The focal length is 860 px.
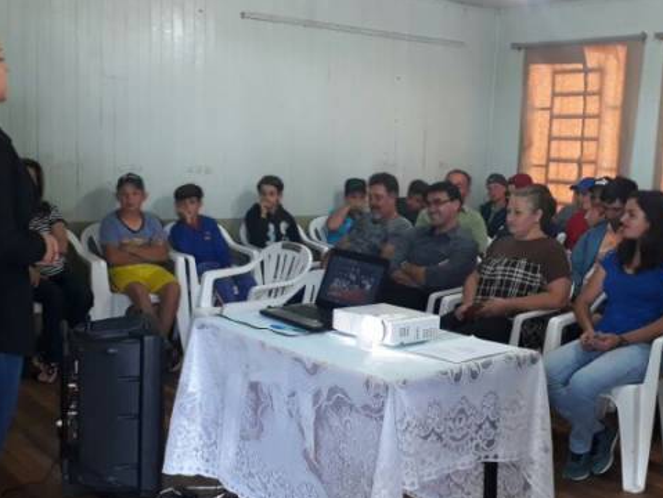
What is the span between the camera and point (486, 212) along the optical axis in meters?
6.53

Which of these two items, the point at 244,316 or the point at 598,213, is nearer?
the point at 244,316

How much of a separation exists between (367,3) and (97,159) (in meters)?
2.38

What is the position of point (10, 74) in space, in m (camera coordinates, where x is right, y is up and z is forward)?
(-1.79, 0.98, 4.92)

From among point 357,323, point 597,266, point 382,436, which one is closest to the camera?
point 382,436

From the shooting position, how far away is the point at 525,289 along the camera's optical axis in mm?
3711

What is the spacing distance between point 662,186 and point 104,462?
4.48 metres

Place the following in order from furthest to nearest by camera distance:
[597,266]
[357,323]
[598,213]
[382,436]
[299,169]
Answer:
1. [299,169]
2. [598,213]
3. [597,266]
4. [357,323]
5. [382,436]

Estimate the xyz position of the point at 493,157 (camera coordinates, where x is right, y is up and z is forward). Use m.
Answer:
(1.37, 0.78, 7.24)

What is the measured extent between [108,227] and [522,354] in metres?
3.12

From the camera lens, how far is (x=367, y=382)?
2.07 metres

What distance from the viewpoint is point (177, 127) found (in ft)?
18.3

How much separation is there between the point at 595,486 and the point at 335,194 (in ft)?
11.6

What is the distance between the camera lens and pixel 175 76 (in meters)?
5.52

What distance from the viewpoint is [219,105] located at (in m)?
5.72

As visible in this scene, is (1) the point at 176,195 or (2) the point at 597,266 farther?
(1) the point at 176,195

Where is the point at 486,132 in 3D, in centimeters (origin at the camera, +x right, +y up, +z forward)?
(131, 99, 725)

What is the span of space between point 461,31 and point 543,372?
503 cm

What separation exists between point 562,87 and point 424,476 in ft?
16.8

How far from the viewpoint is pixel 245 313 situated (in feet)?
9.00

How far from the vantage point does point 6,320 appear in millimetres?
1944

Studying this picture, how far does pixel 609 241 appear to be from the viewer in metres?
4.26
